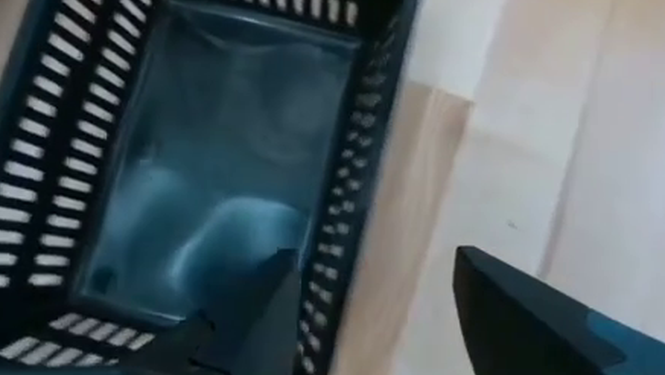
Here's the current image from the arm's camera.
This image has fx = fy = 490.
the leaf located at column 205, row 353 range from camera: Not found
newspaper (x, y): No newspaper in this image
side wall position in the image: column 364, row 212
